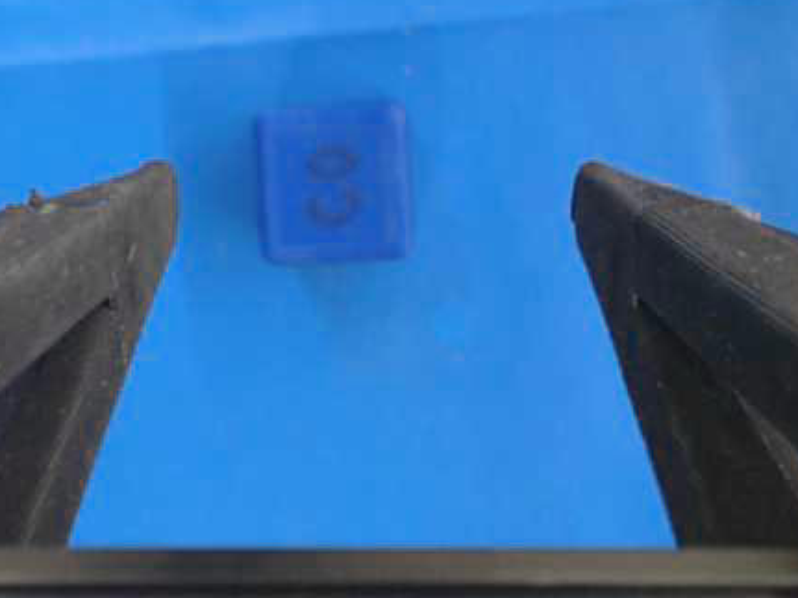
### please estimate depth for the blue block
(in cm) Reply in plain English.
It's 31 centimeters away.

### Before I do anything, I need to know how wide the blue block is. (in cm) Reply in plain English.
It measures about 4 centimeters.

